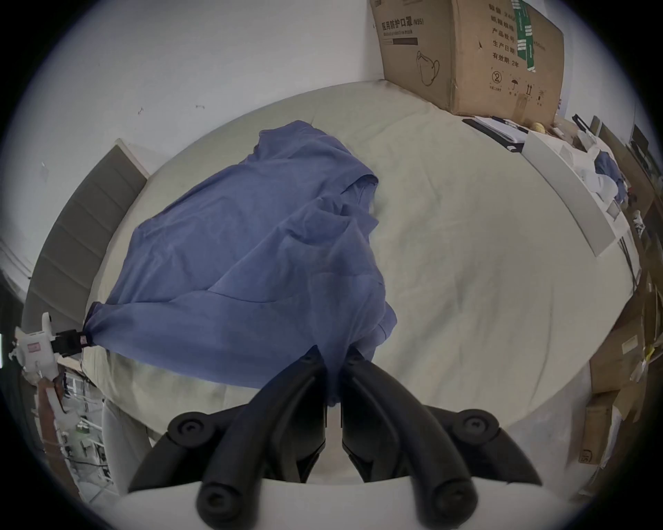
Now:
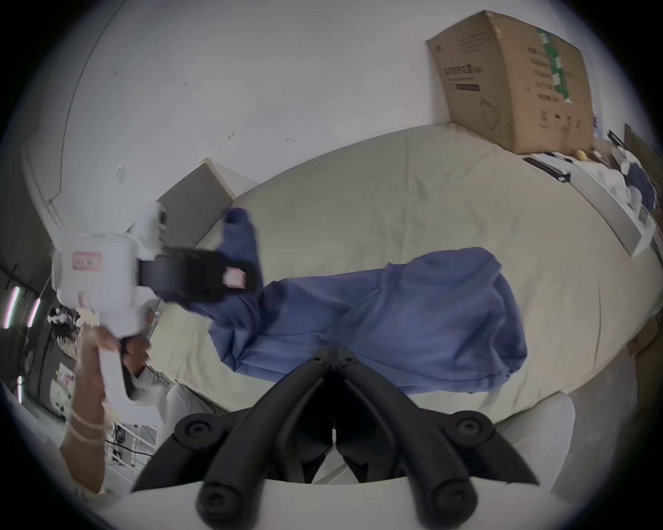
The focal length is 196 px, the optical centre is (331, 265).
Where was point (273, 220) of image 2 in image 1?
[165, 204]
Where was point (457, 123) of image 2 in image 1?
[390, 81]
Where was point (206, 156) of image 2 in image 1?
[117, 137]
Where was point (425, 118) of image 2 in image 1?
[354, 74]
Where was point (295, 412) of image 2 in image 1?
on the gripper
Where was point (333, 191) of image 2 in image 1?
[223, 163]
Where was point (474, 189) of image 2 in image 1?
[386, 151]
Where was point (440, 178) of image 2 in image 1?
[343, 137]
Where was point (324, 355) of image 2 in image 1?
on the gripper
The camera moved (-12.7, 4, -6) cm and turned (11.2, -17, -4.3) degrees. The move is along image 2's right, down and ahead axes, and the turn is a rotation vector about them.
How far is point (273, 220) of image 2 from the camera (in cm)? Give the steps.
Same point in image 1: (165, 204)
Lens distortion: too large to triangulate
Estimated depth ≈ 61.9 cm
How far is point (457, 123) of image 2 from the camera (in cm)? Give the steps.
Same point in image 1: (390, 81)
Lens distortion: too large to triangulate
Estimated depth ≈ 69.4 cm
